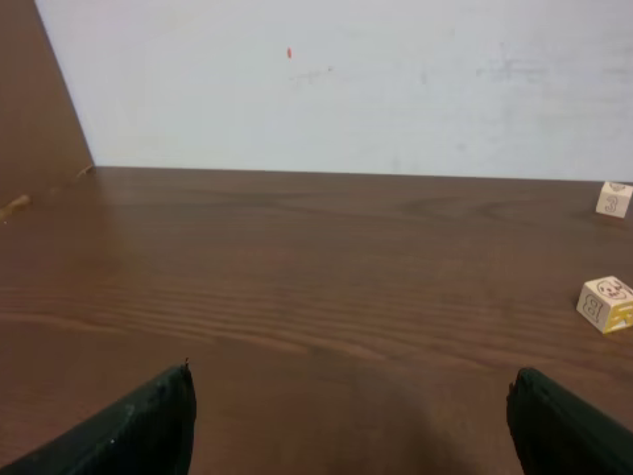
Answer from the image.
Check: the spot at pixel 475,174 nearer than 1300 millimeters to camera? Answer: Yep
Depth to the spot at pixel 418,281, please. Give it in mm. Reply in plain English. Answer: Somewhere near 394 millimeters.
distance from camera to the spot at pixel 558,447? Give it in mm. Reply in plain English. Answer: 71 millimeters or so.
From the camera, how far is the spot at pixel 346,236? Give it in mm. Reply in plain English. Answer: Its depth is about 474 millimeters.
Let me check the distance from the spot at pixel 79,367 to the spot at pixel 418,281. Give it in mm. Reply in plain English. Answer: Best guess: 288 millimeters.
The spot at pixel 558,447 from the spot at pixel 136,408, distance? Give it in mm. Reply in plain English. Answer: roughly 73 millimeters
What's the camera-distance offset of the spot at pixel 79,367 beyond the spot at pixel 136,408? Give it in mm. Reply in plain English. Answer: Around 268 millimeters, I think.
